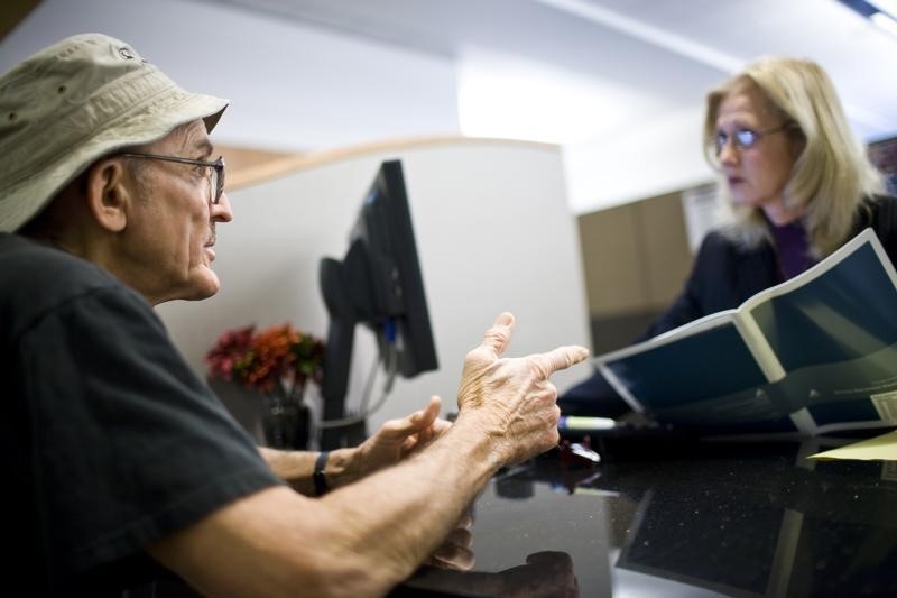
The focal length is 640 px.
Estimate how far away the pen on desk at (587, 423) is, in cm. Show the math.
Endpoints: (558, 422), (617, 425)
Real size ≈ 9.4 cm
Size in pixels = √((617 − 558)² + (425 − 422)²) = 59 px
Distance = focal length × real size / size in pixels = 640 × 9.4 / 59 = 102.0 cm
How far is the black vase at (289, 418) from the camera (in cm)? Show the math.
Endpoints: (296, 386), (296, 450)
Real size ≈ 13.7 cm
Size in pixels = 450 − 386 = 64 px
Distance = focal length × real size / size in pixels = 640 × 13.7 / 64 = 137.0 cm
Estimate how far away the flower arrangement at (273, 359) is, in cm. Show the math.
Endpoints: (206, 360), (324, 355)
Real size ≈ 26.3 cm
Size in pixels = √((324 − 206)² + (360 − 355)²) = 118 px
Distance = focal length × real size / size in pixels = 640 × 26.3 / 118 = 142.6 cm
